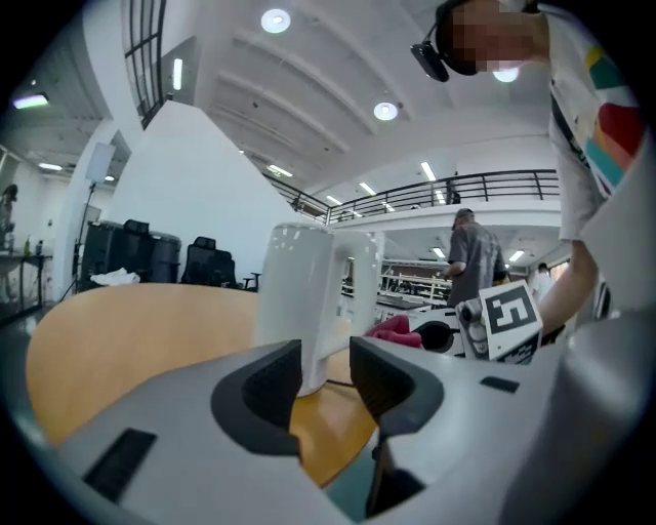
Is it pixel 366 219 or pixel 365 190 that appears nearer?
pixel 366 219

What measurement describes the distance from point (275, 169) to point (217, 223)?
630.0cm

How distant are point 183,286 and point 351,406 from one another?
3.006ft

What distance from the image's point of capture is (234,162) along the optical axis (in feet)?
8.264

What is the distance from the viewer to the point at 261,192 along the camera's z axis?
301.5 cm

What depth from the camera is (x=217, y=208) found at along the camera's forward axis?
2.447m

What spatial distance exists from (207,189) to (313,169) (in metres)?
6.479

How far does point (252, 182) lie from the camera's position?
9.349 feet

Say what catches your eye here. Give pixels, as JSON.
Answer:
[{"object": "kettle", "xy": [308, 298]}]

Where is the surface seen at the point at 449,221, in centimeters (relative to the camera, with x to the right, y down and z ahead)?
(285.4, -97.3, 299.1)

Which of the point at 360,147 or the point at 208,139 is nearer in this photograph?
the point at 208,139

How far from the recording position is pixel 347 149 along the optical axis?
583.4 cm

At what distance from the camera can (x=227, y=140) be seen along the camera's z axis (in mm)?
2331

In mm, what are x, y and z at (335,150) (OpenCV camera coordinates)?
(401, -5041, 5971)

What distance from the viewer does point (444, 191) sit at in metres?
3.750

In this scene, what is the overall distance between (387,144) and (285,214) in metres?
4.921

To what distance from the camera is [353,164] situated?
6.051 metres

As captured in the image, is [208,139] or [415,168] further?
[415,168]
